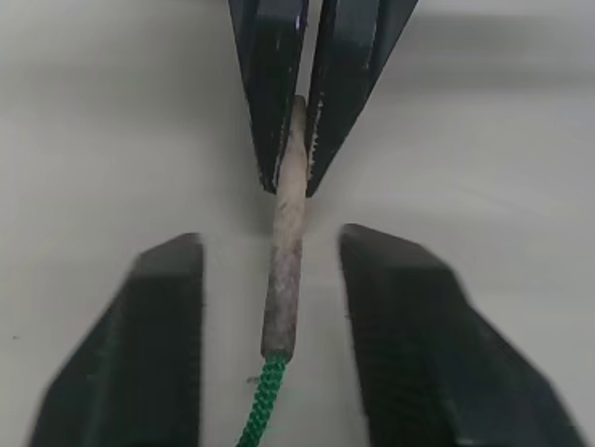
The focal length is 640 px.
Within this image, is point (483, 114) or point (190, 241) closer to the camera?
point (190, 241)

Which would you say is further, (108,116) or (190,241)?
(108,116)

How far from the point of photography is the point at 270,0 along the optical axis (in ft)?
0.339

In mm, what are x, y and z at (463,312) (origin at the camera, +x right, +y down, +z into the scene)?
(19, 10, 75)

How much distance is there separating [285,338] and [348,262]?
0.58 inches

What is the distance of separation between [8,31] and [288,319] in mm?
111

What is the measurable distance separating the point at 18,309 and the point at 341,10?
0.079m

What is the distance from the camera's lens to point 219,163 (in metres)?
0.133

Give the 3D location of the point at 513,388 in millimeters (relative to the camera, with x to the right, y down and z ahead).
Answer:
(22, 17, 70)

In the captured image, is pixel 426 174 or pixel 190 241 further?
pixel 426 174

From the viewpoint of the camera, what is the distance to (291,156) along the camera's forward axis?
0.113 m

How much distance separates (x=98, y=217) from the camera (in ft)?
0.412

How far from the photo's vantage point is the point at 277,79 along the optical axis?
0.341 feet

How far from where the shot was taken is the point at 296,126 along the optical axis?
11.5 centimetres

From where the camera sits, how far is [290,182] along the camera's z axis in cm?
11.1

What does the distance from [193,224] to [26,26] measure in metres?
0.078

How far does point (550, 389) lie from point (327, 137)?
0.180 ft

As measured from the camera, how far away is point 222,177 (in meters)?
0.131

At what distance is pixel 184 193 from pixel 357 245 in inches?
1.92

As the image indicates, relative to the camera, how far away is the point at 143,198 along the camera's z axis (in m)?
0.128

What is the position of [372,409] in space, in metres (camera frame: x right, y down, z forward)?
(0.009, 0.023, 0.083)
